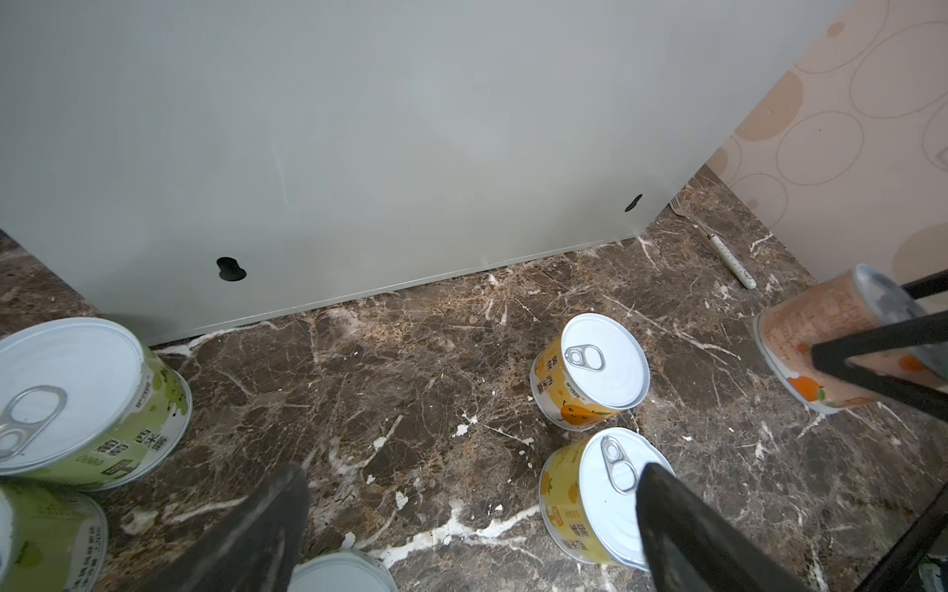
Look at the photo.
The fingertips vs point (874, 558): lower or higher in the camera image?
Higher
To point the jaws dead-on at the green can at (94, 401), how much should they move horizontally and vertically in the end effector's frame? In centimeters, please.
19.0 cm to the left; 3.3 cm down
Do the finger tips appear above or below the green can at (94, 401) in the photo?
Below
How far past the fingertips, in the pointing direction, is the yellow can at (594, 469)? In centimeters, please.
8.1 cm
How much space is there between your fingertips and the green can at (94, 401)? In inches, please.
8.0 in
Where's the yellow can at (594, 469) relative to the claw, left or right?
Right
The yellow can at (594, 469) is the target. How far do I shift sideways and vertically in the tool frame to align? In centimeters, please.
8.2 cm to the right; 10.3 cm down
